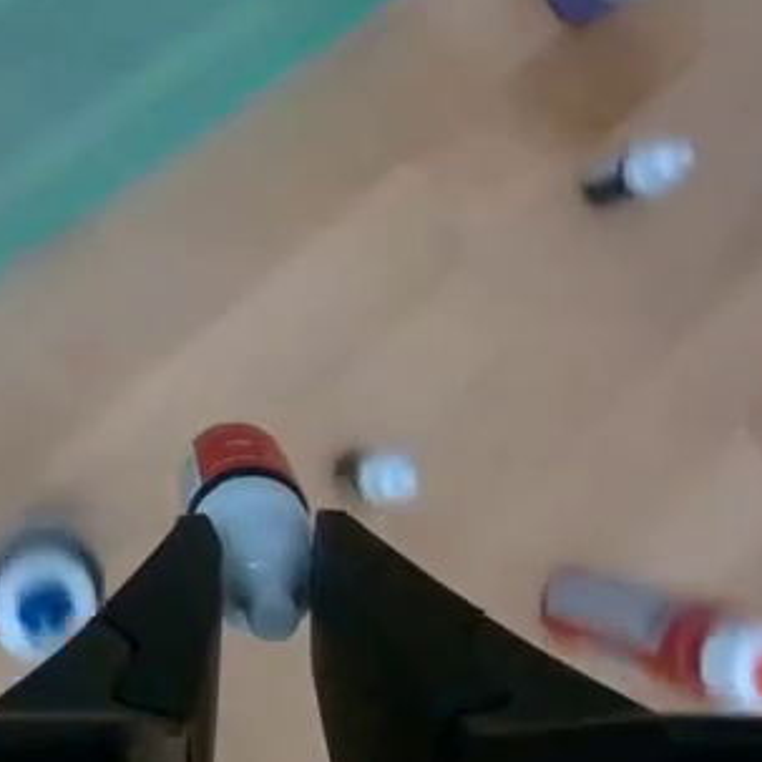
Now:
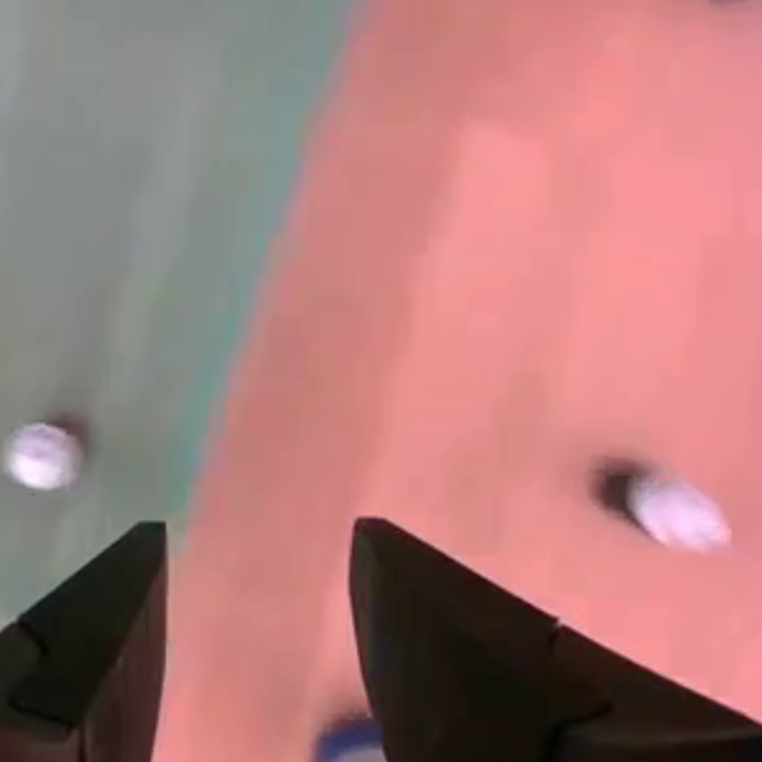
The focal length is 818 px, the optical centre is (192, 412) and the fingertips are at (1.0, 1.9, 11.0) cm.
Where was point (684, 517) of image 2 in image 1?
[390, 476]
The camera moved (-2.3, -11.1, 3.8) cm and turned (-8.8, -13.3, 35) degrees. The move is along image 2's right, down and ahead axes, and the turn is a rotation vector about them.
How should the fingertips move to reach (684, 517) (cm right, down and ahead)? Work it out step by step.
Same point in image 1: (390, 476)
Lens distortion: small
With the camera's turn undone = (390, 476) rotated by (8.8, 13.3, -35) degrees = (560, 159)
Shift in y = 159 - 517 = -358 px
Pixels from centre = 159 - 412 = -253 px
Depth = (focal length * move down - pixels from centre * move ahead) / shift = (818 * (-11.1) - (-253) * 3.8) / (-358) = (-9079.8 - (-961.4)) / (-358) = -8118.4 / (-358) = 22.7 cm
Right of the camera ~ 13.8 cm
Down from the camera ~ 3.0 cm
Offset = (right, down, depth) - fingertips = (13.8, 3.0, 22.7) - (1.0, 1.9, 11.0) = (12.8, 1.1, 11.7) cm
Between the fingers? no
